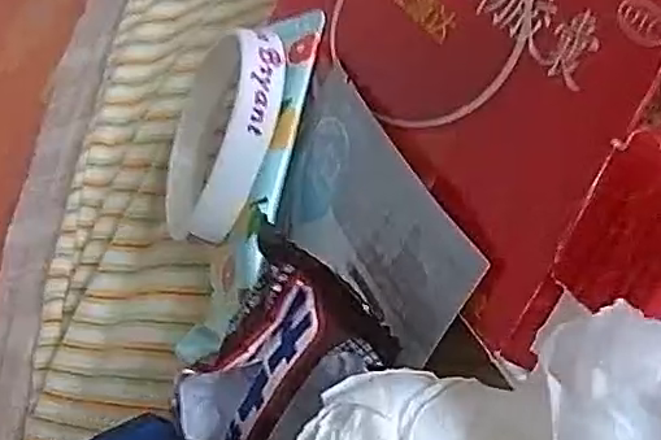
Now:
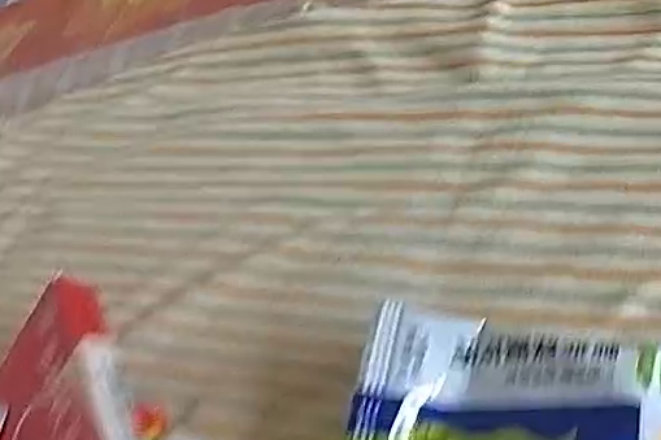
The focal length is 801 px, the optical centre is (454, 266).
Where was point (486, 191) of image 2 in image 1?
out of view
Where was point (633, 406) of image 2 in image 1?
out of view
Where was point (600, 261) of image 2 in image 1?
out of view
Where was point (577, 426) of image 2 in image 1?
out of view
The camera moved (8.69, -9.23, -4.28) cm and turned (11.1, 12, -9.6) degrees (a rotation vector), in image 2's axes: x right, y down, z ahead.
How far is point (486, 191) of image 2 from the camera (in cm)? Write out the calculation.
Same point in image 1: out of view, so can't triangulate
Estimated depth ≈ 28.3 cm
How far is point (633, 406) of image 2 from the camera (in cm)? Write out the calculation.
Same point in image 1: out of view, so can't triangulate
Estimated depth ≈ 19.7 cm
